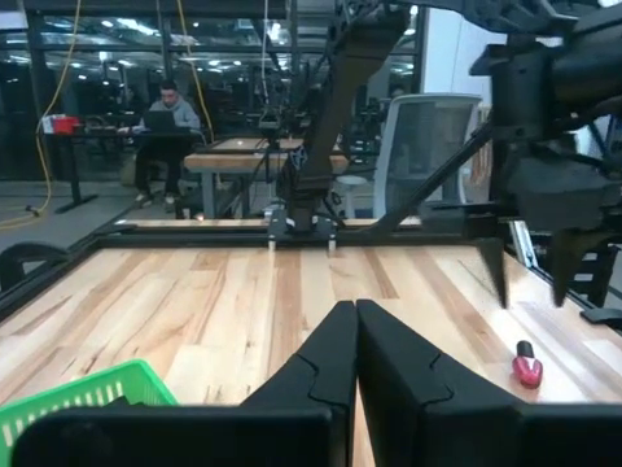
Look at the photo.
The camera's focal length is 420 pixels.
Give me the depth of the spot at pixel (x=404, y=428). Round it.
6 centimeters
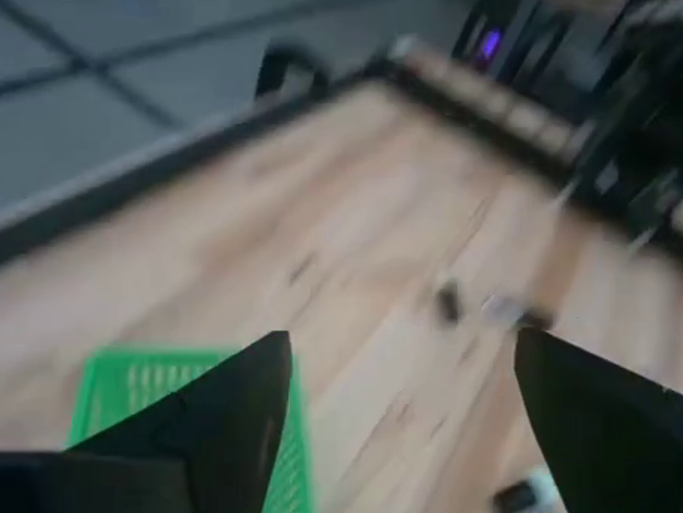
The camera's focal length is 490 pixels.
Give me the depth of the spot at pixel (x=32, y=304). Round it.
33 centimeters
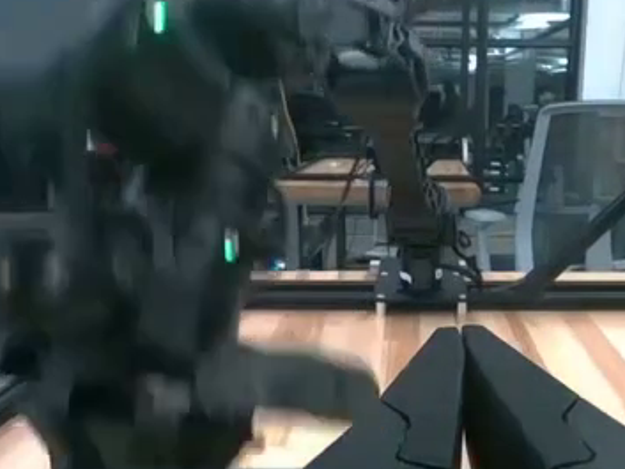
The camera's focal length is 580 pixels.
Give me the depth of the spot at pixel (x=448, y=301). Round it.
73 centimeters
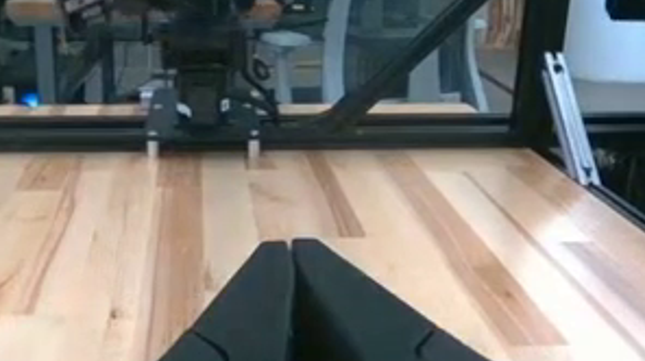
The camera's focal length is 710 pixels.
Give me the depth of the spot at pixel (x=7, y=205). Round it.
59 centimeters
